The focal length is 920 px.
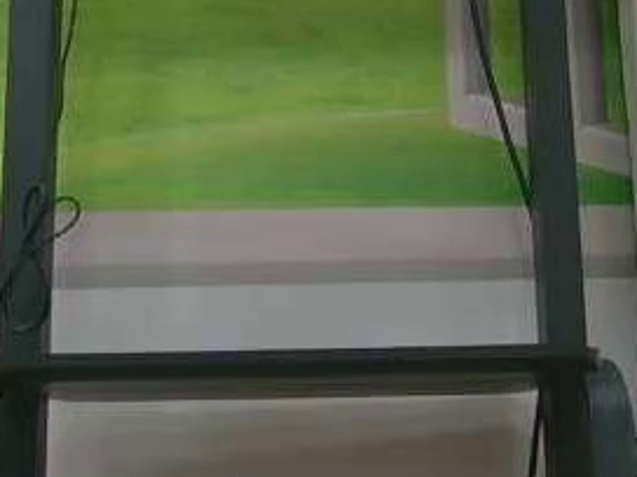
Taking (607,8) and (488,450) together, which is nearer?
(488,450)

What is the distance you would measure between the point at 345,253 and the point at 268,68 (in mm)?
233

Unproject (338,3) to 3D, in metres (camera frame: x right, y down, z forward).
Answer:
(0.025, -0.274, 1.093)

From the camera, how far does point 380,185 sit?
1045 millimetres

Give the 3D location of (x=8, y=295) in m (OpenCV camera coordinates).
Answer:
(-0.285, 0.054, 0.879)

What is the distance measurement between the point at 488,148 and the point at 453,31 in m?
0.15

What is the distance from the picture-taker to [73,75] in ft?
3.54

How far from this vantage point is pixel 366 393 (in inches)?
35.86

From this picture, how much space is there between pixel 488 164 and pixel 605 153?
139 millimetres

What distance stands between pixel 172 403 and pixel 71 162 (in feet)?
0.96

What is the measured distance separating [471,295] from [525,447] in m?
0.18

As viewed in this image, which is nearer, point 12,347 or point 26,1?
point 12,347

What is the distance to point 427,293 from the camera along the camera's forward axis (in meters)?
1.02

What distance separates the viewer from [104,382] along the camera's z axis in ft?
2.33

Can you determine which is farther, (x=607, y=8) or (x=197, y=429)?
(x=607, y=8)

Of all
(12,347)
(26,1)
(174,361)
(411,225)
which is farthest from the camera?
(411,225)

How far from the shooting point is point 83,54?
1.08 m

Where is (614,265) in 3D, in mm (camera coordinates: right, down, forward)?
(337, 30, 1017)

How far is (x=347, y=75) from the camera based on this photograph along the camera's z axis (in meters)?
1.07

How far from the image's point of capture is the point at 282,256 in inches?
40.55

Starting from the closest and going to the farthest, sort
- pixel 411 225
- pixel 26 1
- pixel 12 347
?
1. pixel 12 347
2. pixel 26 1
3. pixel 411 225

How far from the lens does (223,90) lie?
1.07 m

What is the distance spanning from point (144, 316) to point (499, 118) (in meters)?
0.46
